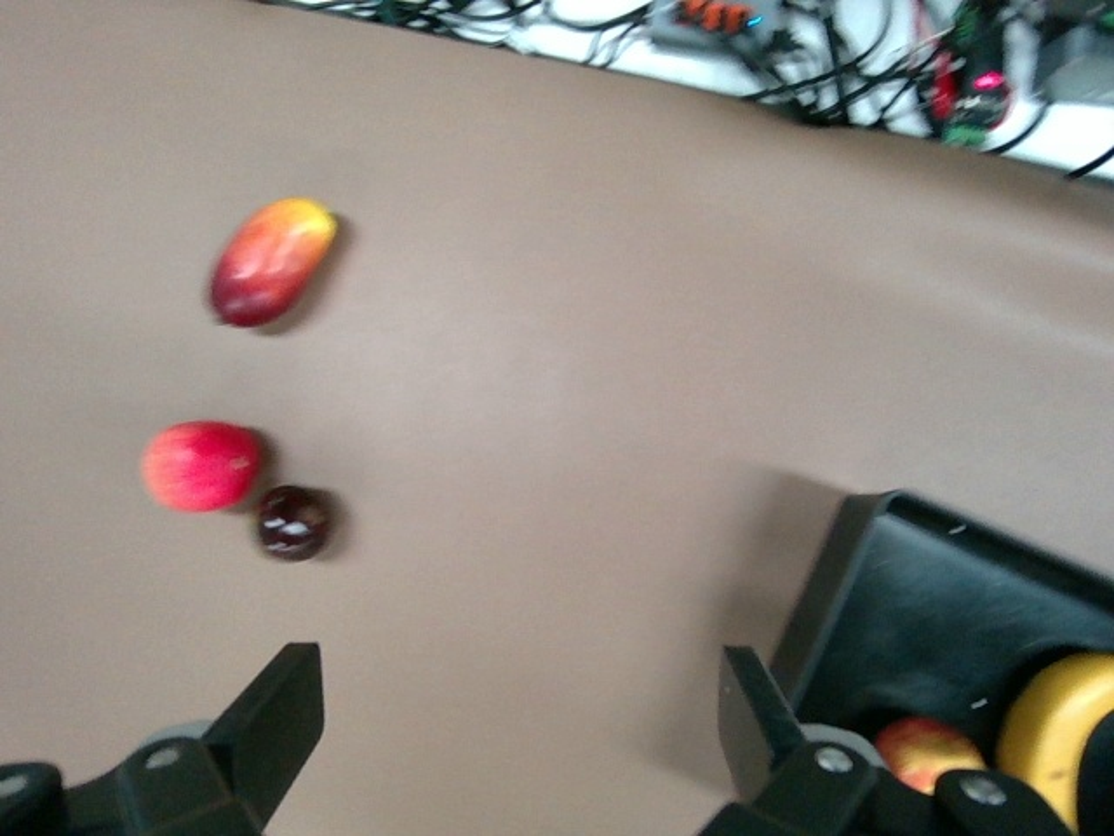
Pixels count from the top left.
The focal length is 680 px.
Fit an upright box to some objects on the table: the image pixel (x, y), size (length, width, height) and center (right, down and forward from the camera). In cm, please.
- pink red fruit: [206, 465], [7.7, 6.7, 7.0], [-27.5, 3.9, 54.1] cm

